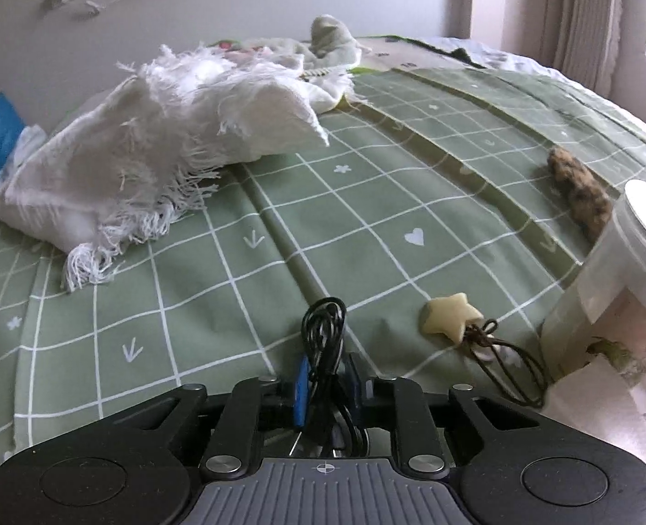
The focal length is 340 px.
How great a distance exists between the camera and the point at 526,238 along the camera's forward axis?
22.5 centimetres

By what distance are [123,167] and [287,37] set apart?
3.705 feet

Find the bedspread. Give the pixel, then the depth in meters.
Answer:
(369,199), 0.255 meters

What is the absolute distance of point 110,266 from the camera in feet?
0.706

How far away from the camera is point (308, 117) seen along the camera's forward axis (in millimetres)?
230

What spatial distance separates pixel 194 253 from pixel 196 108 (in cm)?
10.3

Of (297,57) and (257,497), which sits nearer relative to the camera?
(257,497)

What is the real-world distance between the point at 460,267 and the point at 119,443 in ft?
0.655

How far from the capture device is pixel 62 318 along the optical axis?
0.596 ft

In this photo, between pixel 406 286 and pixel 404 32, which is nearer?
pixel 406 286

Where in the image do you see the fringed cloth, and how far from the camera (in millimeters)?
(176, 130), 218 millimeters

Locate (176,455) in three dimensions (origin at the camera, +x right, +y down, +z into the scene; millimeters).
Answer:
(-33, 43, 63)

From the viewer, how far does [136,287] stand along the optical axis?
201 millimetres

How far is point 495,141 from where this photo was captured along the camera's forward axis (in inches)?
13.57

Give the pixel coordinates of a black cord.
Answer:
(323, 336)

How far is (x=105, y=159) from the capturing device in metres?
0.230

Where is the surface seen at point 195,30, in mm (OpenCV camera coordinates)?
(-433, -799, 917)

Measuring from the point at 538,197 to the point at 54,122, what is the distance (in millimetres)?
1366

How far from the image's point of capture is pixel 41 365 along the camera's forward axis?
15.3cm

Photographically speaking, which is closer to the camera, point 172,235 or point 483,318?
point 483,318
